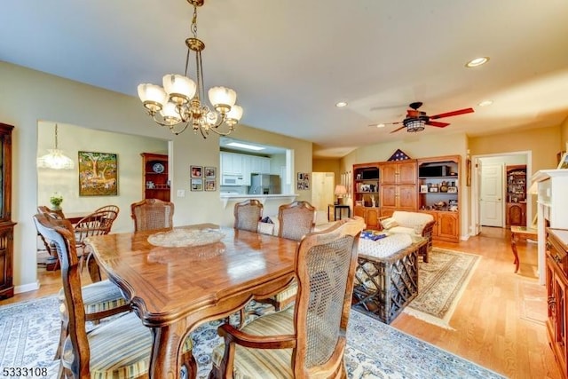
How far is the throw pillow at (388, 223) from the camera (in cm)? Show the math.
Opposite edges: (381, 225), (396, 221)
Physical size ~ 32.4 cm
Apparent size = sqrt((396 - 381)**2 + (225 - 221)**2) = 16 px
Focal length ~ 240 px
Depth = focal length * physical size / apparent size = 240 * 32.4 / 16 = 486.0 cm
